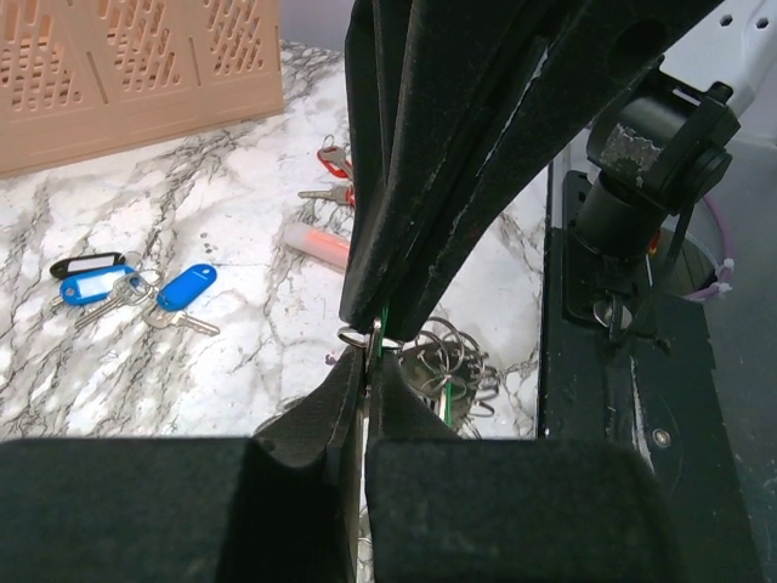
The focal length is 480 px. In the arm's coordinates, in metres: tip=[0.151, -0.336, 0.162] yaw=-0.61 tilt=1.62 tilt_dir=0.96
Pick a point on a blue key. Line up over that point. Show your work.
Blue key: pixel (196, 279)
Where the gripper would land: (371, 357)
Error right in the picture: about -0.122 m
Error up in the picture: about 0.155 m
Picture right, in the arm's axes = (cos(yaw), sin(yaw)) = (cos(-0.61), sin(-0.61)) = (0.820, -0.573)
Picture up, in the arm's axes = (-sin(yaw), cos(yaw)) = (0.573, 0.820)
Move = error right * picture right + error up * picture up = -0.122 * (0.820, -0.573) + 0.155 * (0.573, 0.820) = (-0.011, 0.197) m
New position = tip + move = (0.151, -0.336) + (-0.011, 0.197) = (0.140, -0.139) m
Distance to move = sqrt((-0.011)^2 + 0.197^2) = 0.197 m
Already lined up (within 0.02 m)? 0.197 >= 0.02, so no
